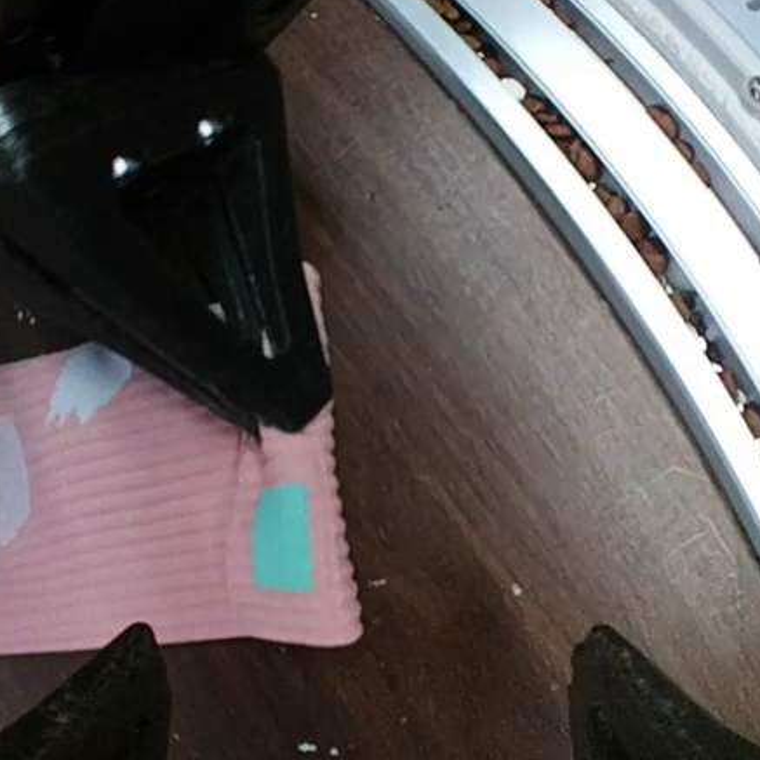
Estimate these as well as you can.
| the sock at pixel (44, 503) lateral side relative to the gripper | left |
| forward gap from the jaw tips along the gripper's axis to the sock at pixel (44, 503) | 2.0 inches |
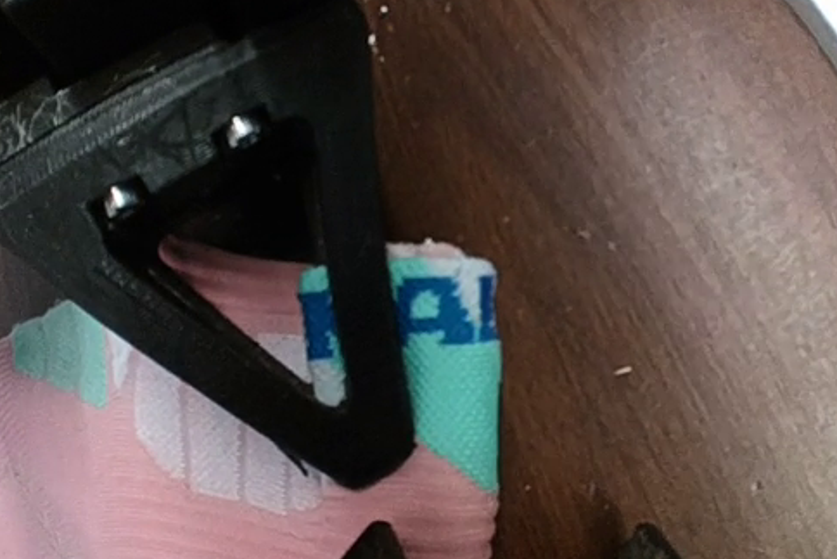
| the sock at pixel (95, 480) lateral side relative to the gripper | left |
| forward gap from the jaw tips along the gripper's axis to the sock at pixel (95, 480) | 0.7 inches |
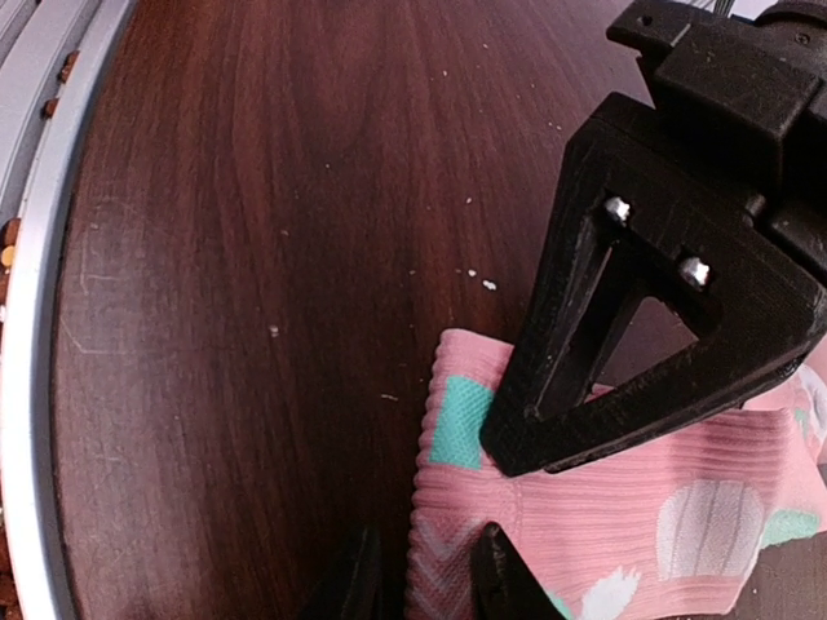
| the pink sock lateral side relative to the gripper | right |
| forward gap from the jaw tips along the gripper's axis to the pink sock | 0.8 inches |
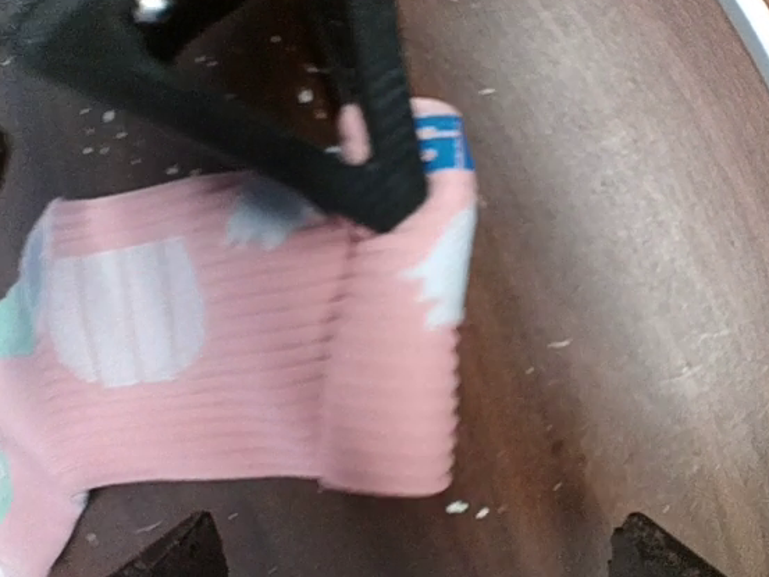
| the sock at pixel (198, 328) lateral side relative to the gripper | left |
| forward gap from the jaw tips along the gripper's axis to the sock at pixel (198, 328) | 1.6 inches |
